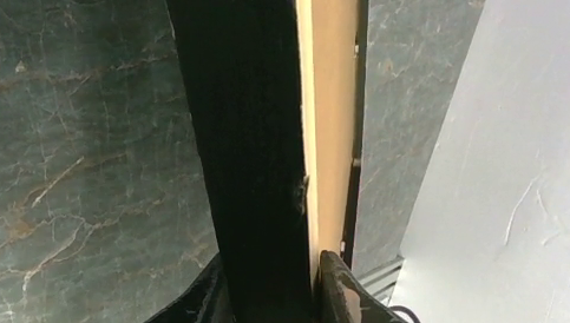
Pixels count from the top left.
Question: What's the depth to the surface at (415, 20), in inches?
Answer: about 21.3 inches

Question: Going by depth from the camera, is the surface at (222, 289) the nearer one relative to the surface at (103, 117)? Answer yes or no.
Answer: yes

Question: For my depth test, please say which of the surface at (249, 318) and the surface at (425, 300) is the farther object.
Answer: the surface at (425, 300)

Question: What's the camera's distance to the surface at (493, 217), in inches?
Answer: about 29.5 inches

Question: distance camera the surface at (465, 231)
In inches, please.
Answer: about 30.3 inches

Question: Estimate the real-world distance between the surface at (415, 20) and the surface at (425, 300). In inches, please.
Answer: about 18.3 inches

